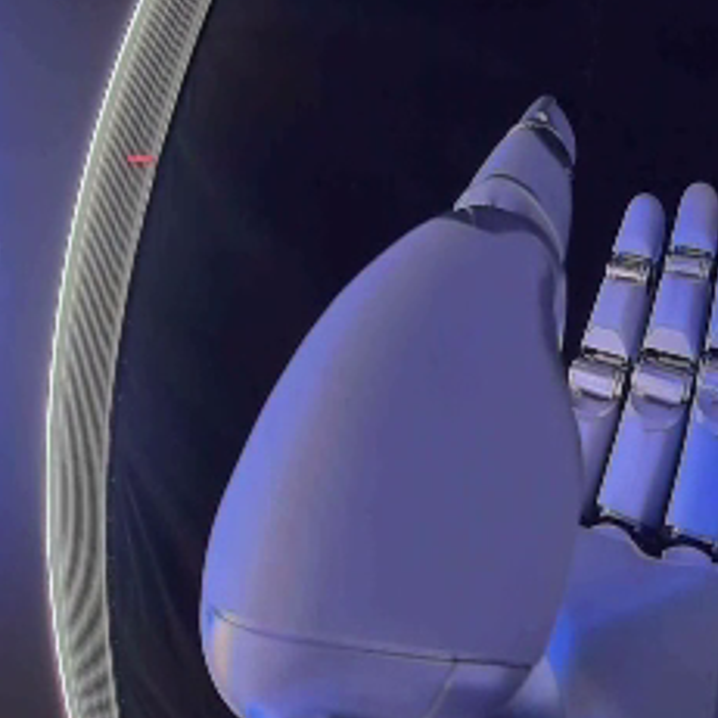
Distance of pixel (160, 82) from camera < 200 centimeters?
Yep
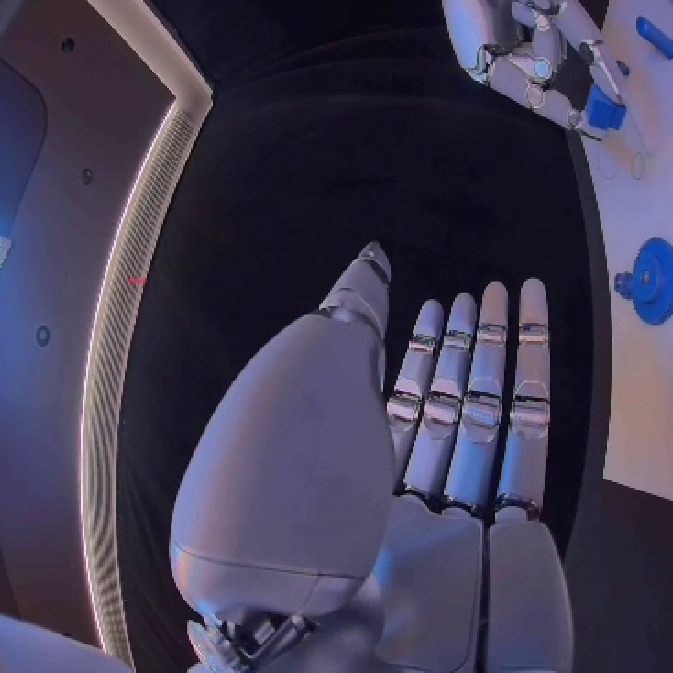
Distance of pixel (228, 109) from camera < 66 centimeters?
Nope
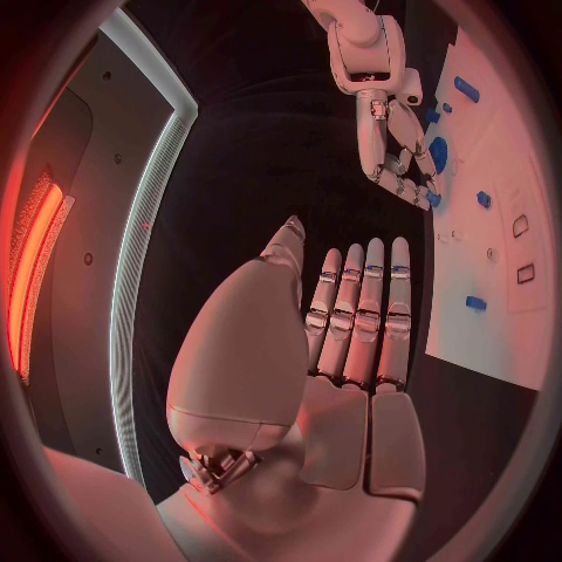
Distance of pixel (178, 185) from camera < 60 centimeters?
Nope
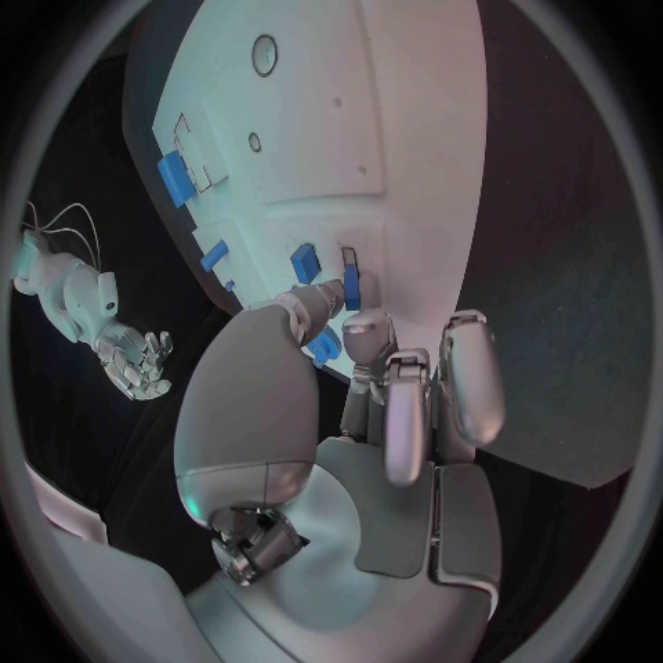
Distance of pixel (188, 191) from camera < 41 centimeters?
Yep
